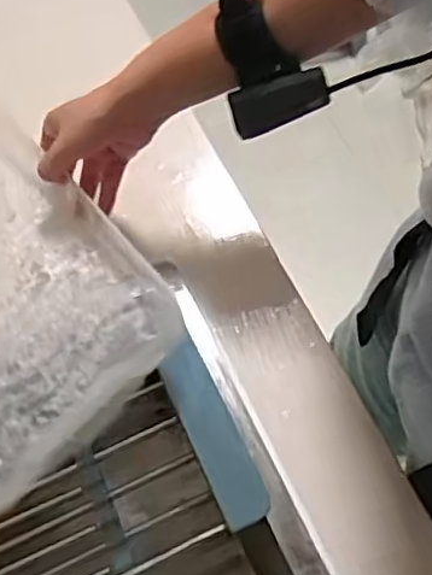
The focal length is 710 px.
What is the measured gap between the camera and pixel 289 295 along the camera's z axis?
623mm

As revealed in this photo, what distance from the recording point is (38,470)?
512 mm

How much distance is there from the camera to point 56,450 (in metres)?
0.515

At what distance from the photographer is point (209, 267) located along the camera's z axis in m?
0.635

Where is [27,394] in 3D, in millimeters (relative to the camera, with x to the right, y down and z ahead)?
(-143, 80, 537)

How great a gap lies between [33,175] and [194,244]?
0.155 m

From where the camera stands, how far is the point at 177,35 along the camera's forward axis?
0.494m

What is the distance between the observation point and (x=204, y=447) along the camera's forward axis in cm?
56.0

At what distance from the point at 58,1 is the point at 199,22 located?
504mm

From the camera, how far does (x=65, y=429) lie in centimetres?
51.7

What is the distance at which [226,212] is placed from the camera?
0.796 m

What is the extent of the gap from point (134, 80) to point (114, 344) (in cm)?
19.5

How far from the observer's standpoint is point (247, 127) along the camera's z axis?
502mm

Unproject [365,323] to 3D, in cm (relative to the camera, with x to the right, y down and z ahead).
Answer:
(13.8, 3.2, 67.8)

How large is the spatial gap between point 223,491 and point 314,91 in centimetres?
30.2

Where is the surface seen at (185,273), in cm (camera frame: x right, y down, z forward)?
(-2.8, -1.4, 63.1)
